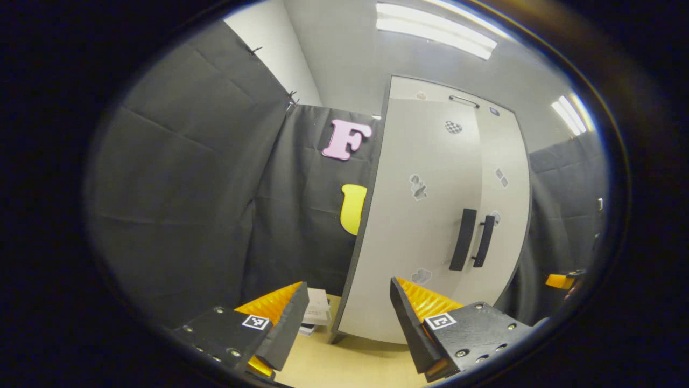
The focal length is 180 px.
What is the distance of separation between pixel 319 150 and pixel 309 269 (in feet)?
2.616

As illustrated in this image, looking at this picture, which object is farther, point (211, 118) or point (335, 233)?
point (335, 233)

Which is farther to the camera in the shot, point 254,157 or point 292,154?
point 292,154

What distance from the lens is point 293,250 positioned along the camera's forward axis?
2.870 feet

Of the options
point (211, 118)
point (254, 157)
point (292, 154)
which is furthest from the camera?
point (292, 154)

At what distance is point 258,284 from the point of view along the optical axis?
74.4 cm

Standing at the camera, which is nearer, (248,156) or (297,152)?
(248,156)

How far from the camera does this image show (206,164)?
0.434m

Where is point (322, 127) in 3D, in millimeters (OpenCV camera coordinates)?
(-151, -502, 1022)

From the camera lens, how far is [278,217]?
0.883 m

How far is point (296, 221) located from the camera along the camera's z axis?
90.4cm

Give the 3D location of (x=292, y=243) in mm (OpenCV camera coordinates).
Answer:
(-297, 291, 880)

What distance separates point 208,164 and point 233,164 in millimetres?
144

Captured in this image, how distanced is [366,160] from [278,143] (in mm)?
543

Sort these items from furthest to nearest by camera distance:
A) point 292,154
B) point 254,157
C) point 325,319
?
point 292,154 > point 254,157 > point 325,319

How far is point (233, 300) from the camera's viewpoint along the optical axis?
54.9 cm

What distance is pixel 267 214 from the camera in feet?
2.836

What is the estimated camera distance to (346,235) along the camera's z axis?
0.910 metres

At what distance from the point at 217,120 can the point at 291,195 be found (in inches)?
23.48

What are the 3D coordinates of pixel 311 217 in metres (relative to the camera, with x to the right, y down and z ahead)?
(-0.189, 0.129, 0.919)

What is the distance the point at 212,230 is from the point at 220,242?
7.6 cm

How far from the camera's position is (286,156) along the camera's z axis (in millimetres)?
940

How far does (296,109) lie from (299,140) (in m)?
0.297
